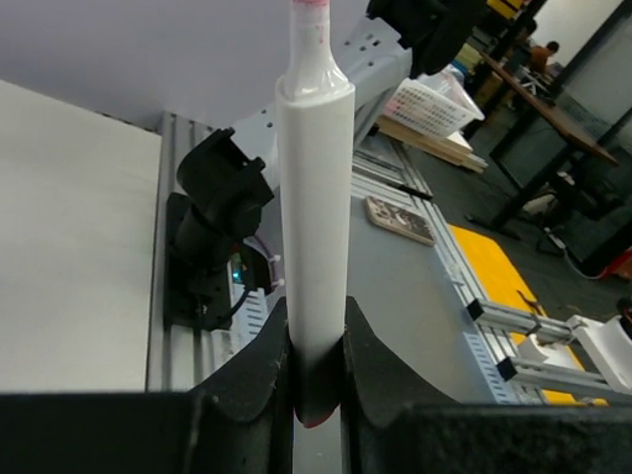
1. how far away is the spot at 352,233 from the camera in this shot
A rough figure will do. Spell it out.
Seventy-eight centimetres.
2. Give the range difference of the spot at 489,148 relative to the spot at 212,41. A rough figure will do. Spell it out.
Three hundred ninety-eight centimetres.
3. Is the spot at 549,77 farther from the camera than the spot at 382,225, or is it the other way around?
The spot at 549,77.
